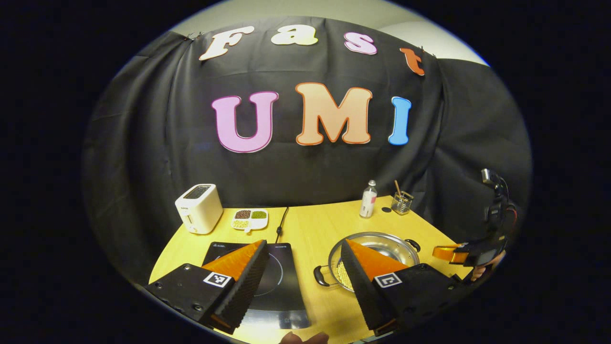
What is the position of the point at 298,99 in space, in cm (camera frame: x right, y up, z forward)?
(-2.8, 35.1, 55.9)

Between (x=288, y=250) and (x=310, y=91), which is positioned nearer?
(x=288, y=250)

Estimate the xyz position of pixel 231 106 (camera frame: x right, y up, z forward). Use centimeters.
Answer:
(-32.2, 33.6, 54.8)

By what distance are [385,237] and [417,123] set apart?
705 mm

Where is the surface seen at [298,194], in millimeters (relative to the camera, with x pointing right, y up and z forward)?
(-33, -111, 743)

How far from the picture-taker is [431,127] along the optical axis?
641 millimetres

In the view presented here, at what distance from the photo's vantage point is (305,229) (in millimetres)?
567

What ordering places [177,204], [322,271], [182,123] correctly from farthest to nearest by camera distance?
[182,123] → [177,204] → [322,271]

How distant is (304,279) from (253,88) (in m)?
0.801

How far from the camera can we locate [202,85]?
19.14 inches

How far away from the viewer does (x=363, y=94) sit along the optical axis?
55.6 centimetres

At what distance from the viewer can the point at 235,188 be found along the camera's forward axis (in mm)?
704

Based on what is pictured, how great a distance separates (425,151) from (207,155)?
1198 millimetres

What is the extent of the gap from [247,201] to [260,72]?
703mm

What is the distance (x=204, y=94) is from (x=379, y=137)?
2.870ft

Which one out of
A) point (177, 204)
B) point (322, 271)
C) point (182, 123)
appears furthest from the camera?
point (182, 123)

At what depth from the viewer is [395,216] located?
617mm

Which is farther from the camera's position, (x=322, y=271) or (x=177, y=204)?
(x=177, y=204)

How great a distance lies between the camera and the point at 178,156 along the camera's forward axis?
57.1 centimetres

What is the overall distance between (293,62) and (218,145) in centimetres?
54.2

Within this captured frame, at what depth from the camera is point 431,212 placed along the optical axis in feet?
2.591

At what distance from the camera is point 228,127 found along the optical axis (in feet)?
1.928

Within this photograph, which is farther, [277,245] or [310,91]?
[310,91]
